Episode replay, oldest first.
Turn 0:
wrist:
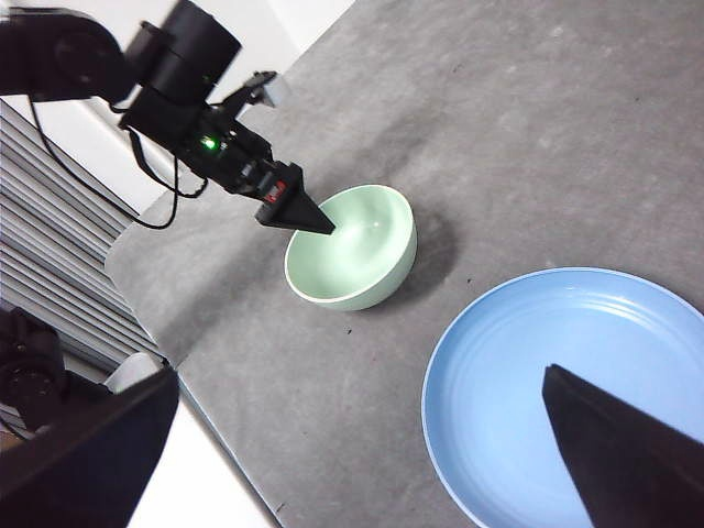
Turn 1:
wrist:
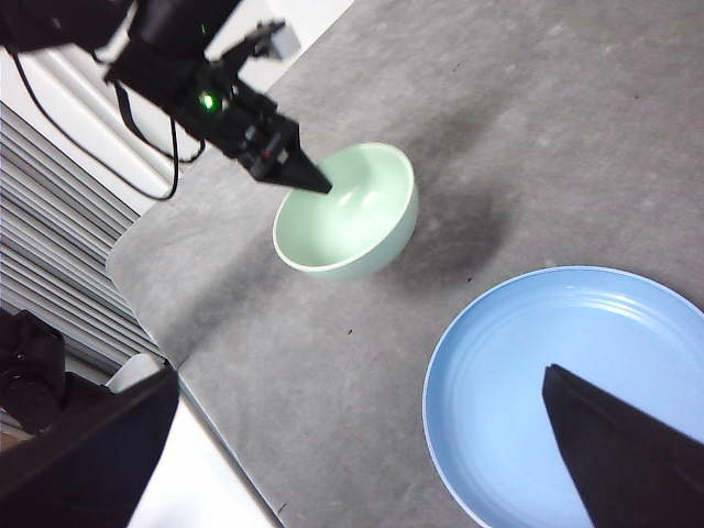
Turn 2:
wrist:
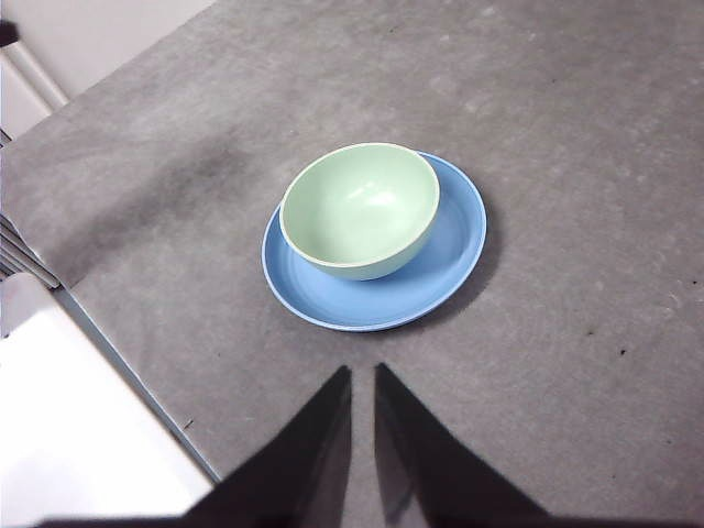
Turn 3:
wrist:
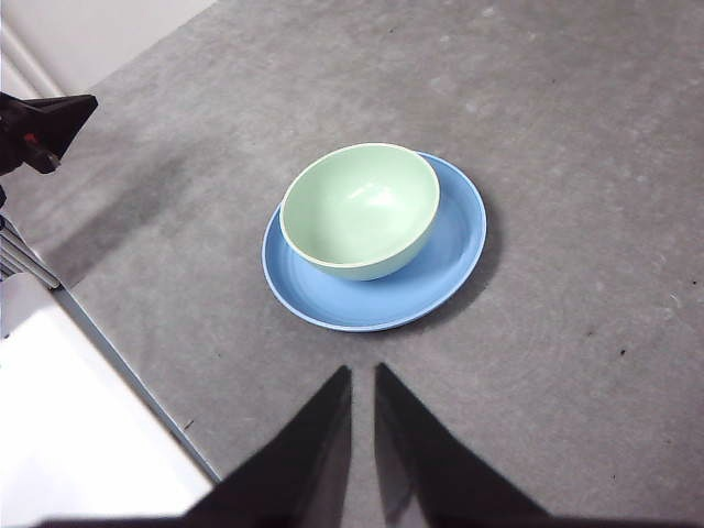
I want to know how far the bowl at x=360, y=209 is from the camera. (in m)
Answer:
0.467 m
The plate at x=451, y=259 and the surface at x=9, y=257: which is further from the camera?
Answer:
The surface at x=9, y=257
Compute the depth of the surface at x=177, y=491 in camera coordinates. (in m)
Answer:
0.366 m
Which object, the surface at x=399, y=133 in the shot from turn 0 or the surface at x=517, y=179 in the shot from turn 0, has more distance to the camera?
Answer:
The surface at x=399, y=133 in the shot from turn 0
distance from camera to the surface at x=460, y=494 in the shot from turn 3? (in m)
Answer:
0.070 m
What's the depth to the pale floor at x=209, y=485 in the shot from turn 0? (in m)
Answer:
0.446 m
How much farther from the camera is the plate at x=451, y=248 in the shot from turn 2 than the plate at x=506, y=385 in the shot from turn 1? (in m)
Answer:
0.060 m
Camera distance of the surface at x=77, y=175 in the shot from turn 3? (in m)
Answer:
0.624 m
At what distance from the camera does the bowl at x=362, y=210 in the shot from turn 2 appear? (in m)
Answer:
0.466 m
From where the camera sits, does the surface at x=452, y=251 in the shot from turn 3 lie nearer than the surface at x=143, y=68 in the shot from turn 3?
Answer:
Yep
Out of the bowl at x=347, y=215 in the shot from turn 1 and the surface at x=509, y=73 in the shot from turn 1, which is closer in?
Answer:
The bowl at x=347, y=215 in the shot from turn 1
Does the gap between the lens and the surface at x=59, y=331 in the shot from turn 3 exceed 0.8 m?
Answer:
Nope
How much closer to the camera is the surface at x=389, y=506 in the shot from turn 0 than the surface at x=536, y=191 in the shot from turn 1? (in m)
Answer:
0.101 m
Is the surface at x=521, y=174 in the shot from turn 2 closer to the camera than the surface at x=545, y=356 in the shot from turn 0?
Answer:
Nope
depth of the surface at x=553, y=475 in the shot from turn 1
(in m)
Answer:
0.323 m
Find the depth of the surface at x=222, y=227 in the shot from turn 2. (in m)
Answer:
0.516 m
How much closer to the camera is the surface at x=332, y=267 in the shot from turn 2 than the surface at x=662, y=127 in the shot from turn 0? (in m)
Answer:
0.061 m
